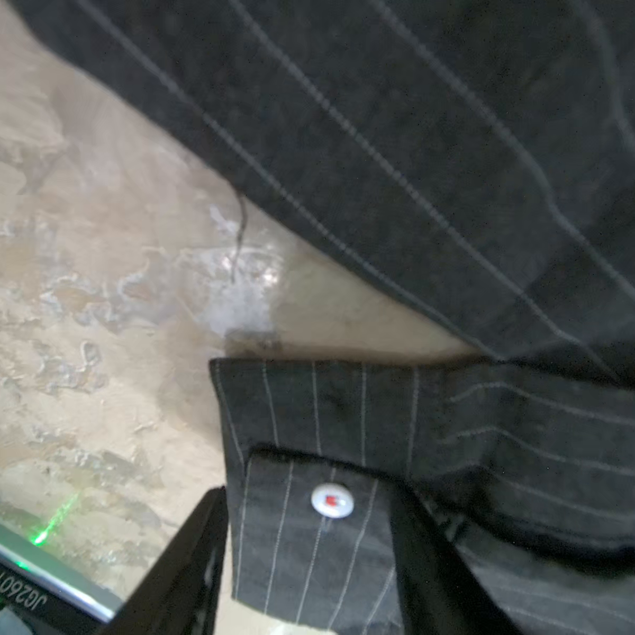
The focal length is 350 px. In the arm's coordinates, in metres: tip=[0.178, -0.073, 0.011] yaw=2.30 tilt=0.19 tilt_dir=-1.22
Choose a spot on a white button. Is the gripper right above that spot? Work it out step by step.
White button: pixel (331, 500)
Going straight down, the gripper lands at: (306, 512)
Offset right in the image: about 0.006 m
Offset up in the image: about 0.007 m
Image right, in the arm's axes = (cos(yaw), sin(yaw)) = (cos(2.30), sin(2.30)) = (-0.666, 0.746)
Image up, in the arm's axes = (-sin(yaw), cos(yaw)) = (-0.746, -0.666)
Move = offset right * image right + offset up * image up = 0.006 * (-0.666, 0.746) + 0.007 * (-0.746, -0.666) = (-0.009, 0.000) m
New position = tip + move = (0.178, -0.073) + (-0.009, 0.000) = (0.169, -0.073) m
Length of the move = sqrt((-0.009)^2 + 0.000^2) = 0.009 m
Lined up (within 0.02 m)? 0.009 < 0.02, so yes
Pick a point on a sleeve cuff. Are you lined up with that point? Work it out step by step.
Sleeve cuff: pixel (315, 406)
Going straight down, the gripper lands at: (306, 512)
Offset right in the image: about 0.002 m
Offset up in the image: about 0.032 m
Image right, in the arm's axes = (cos(yaw), sin(yaw)) = (cos(2.30), sin(2.30)) = (-0.666, 0.746)
Image up, in the arm's axes = (-sin(yaw), cos(yaw)) = (-0.746, -0.666)
Move = offset right * image right + offset up * image up = 0.002 * (-0.666, 0.746) + 0.032 * (-0.746, -0.666) = (-0.025, -0.020) m
New position = tip + move = (0.178, -0.073) + (-0.025, -0.020) = (0.153, -0.093) m
Length of the move = sqrt((-0.025)^2 + (-0.020)^2) = 0.032 m
Lined up (within 0.02 m)? 0.032 >= 0.02, so no
